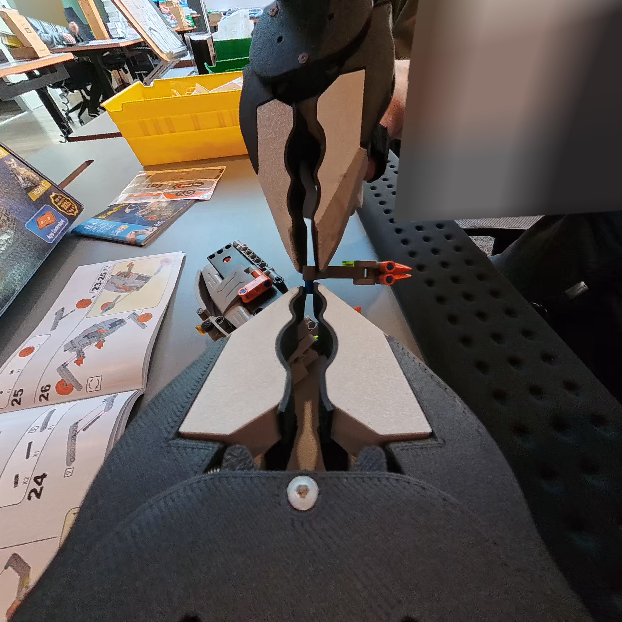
### More than 500 mm between the camera and the point at <164, 221>?
No.

### Next: the point at <178, 246> or the point at <238, 16>, which is closer to the camera?
point at <178, 246>

### The point at <83, 38> vs the point at <3, 292>: is the first one nearer the camera?
No.

### Guess how far the point at <1, 105> is from the lens. (in millimeters) Number only.
3958

### Please tell me the depth of the point at <448, 331> as seen from the camera. (in millimeters) Number only.
203

### How far does the point at <448, 331> sit from the point at <164, 221> in millimeters? Number only.
386

